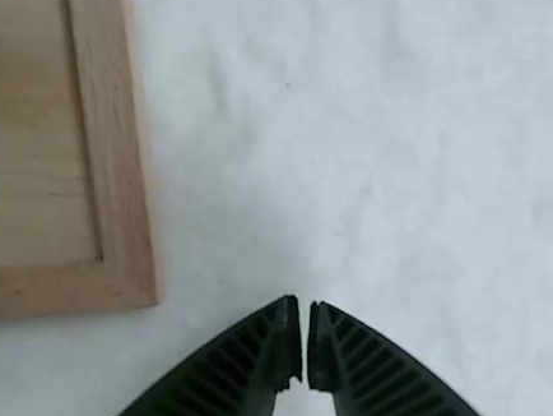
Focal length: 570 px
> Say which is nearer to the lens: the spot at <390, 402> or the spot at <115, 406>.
The spot at <390, 402> is closest.
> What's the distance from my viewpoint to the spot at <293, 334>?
Its depth is about 11.8 cm.
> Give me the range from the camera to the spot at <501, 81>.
12.0 cm or so.
